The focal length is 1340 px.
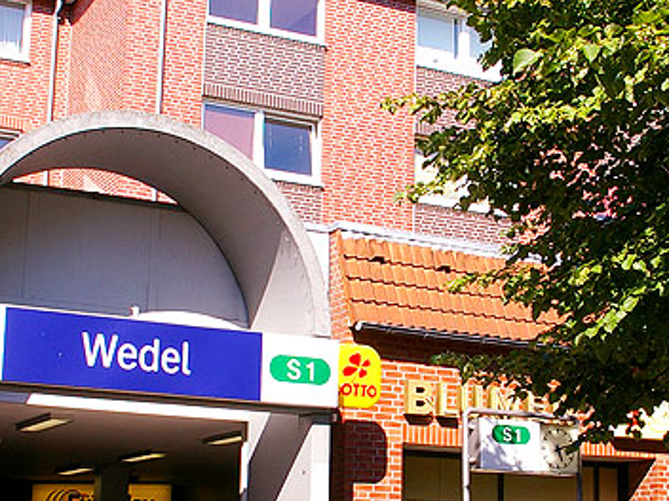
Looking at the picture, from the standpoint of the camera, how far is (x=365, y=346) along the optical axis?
1589cm

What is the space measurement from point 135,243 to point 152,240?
23 centimetres

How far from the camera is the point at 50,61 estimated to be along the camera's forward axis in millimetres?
28110

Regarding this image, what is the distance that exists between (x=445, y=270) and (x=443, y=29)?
9922mm

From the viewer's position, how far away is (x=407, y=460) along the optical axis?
16493mm

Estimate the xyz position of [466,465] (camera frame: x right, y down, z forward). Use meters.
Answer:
(1.32, 2.15, 13.32)

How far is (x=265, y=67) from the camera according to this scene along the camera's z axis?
24.4 meters

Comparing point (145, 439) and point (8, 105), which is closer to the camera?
point (145, 439)

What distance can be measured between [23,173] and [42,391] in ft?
8.26

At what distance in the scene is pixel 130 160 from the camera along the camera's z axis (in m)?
15.6

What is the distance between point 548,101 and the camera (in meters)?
8.38

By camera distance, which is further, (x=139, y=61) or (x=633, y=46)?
(x=139, y=61)

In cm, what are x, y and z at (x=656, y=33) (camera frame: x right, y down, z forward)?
(162, -109, 681)

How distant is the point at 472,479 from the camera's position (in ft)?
56.0

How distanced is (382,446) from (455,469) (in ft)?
4.40

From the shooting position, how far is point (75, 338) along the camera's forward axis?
1338 centimetres

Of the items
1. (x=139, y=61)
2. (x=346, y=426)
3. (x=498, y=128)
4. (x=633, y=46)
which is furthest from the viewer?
(x=139, y=61)

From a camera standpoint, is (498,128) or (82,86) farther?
(82,86)

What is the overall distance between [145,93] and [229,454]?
7035mm

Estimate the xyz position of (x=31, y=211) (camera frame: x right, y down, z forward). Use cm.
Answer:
(-360, -46, 1609)

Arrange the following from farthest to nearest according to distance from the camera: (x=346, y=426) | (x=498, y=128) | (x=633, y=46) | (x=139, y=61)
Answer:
(x=139, y=61), (x=346, y=426), (x=498, y=128), (x=633, y=46)

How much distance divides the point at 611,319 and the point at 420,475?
9.88 metres

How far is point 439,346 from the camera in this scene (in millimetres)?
16615
